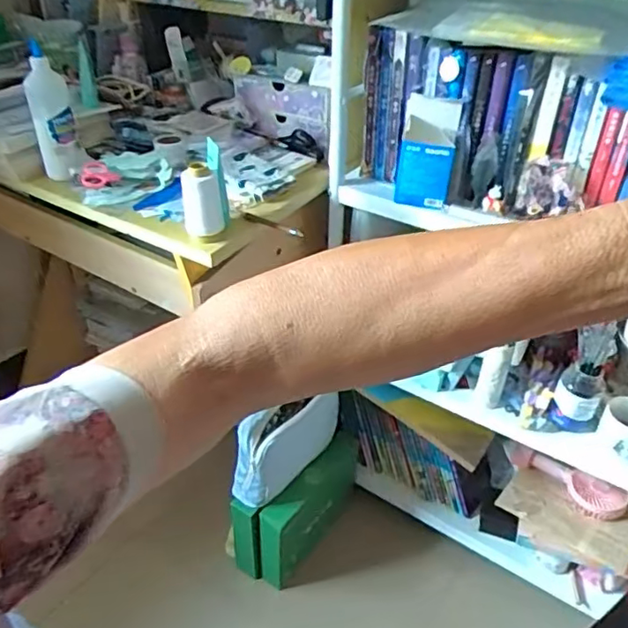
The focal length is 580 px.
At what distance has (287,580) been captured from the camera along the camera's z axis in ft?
3.694

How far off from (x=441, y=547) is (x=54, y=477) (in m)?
1.117

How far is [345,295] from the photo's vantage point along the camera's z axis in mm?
277

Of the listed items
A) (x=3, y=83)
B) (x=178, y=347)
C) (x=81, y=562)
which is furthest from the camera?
(x=81, y=562)

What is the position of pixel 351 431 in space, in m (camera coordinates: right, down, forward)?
(0.079, 0.249, 1.228)

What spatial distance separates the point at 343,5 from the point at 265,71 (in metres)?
0.219

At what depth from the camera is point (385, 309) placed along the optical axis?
27.2 centimetres

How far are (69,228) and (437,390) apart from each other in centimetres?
70.4

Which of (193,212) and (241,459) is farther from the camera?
(241,459)

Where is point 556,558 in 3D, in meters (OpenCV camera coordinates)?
(0.442, 0.447, 1.062)

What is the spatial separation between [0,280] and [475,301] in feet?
4.275

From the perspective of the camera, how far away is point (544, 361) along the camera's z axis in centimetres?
105.2

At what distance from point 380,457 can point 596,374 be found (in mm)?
520

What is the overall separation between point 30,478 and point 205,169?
57.3 centimetres

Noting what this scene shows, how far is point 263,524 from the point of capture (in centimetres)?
105.7

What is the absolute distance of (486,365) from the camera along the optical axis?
101.6cm

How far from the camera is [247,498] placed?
1.050 m

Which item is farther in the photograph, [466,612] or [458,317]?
[466,612]

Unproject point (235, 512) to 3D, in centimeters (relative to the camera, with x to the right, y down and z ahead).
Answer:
(-14.7, 36.9, 107.9)

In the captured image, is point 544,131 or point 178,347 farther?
point 544,131

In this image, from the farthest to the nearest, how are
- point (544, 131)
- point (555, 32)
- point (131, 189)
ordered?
point (131, 189), point (544, 131), point (555, 32)

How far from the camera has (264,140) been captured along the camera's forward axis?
1023 millimetres

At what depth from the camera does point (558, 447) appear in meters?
0.936
